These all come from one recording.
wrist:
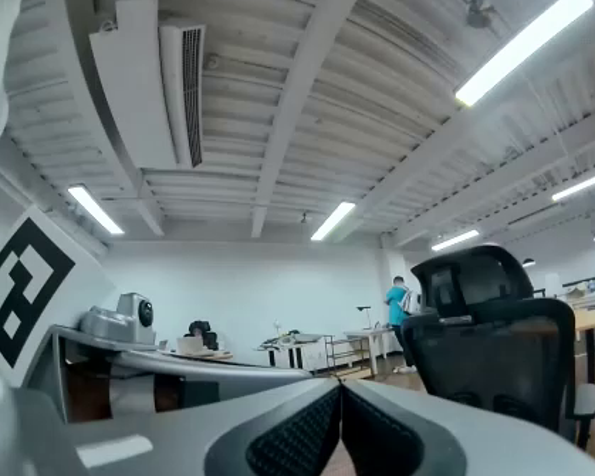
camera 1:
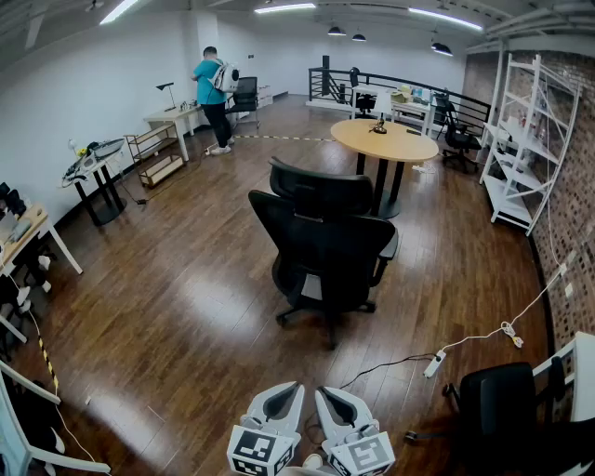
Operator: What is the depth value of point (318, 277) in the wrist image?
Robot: approximately 4.36 m
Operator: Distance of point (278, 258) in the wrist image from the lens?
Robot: approximately 4.27 m
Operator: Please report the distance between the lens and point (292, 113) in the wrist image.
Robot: approximately 1.83 m
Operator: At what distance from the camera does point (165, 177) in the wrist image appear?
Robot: approximately 2.92 m
